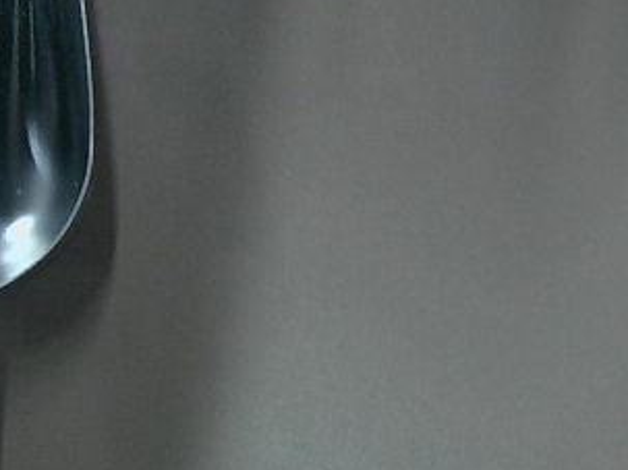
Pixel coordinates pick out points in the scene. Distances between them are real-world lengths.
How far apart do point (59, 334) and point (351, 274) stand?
0.361ft

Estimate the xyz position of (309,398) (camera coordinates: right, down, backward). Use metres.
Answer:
(-0.001, 0.060, -0.355)

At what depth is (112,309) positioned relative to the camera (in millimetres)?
358

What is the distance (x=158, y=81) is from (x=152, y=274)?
71 mm

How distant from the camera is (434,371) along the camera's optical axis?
1.150 ft

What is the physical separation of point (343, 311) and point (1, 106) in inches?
5.49

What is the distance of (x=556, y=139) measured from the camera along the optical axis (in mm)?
339

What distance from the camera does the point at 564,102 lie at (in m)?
0.338

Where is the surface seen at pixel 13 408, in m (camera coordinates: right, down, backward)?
(-0.111, 0.064, -0.364)

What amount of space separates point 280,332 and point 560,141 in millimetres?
123

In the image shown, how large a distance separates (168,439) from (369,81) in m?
0.151

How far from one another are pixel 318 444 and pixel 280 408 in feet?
0.062

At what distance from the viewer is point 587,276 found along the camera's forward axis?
0.343m

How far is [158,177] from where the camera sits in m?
0.352

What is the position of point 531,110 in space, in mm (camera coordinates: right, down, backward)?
(78, -45, -339)

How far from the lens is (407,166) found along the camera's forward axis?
34.4 cm

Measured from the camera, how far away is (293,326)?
0.353 meters

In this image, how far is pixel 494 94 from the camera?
0.340 m
